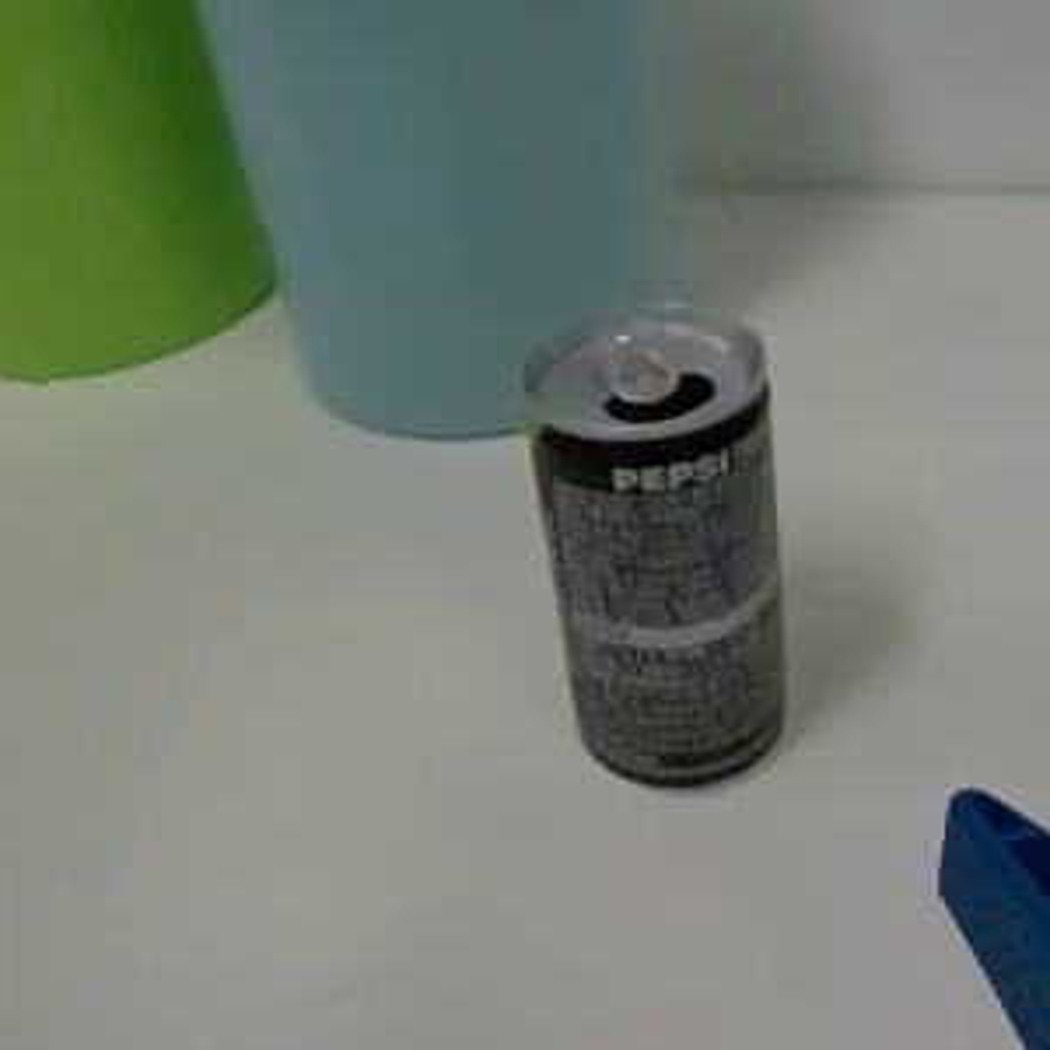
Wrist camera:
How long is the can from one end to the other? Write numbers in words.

one hundred ten millimetres

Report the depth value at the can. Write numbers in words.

two hundred eighty-four millimetres

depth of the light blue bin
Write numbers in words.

three hundred ninety-six millimetres

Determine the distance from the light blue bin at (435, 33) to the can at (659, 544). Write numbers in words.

one hundred eighty-five millimetres

